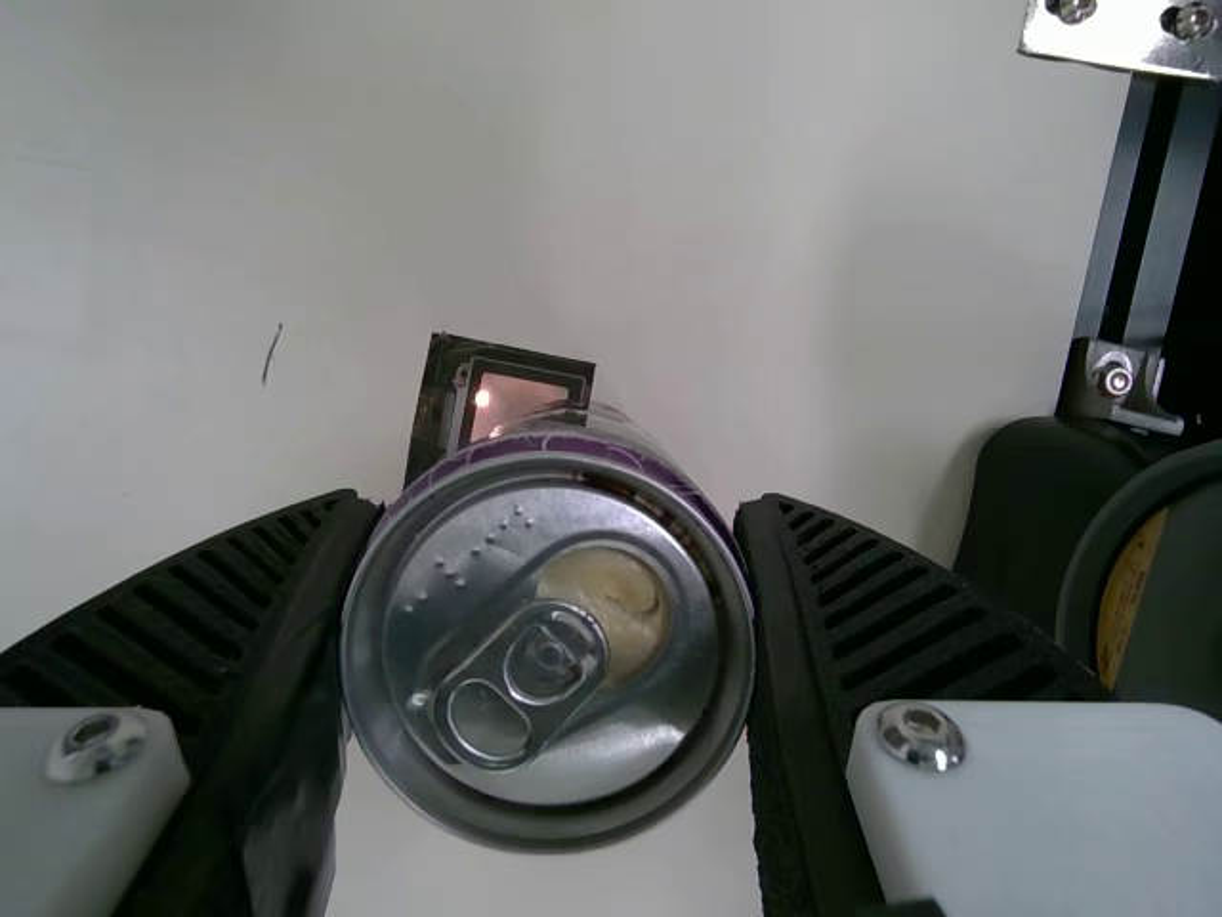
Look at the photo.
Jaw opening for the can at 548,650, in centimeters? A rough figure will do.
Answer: 6
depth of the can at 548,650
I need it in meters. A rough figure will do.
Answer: 0.10
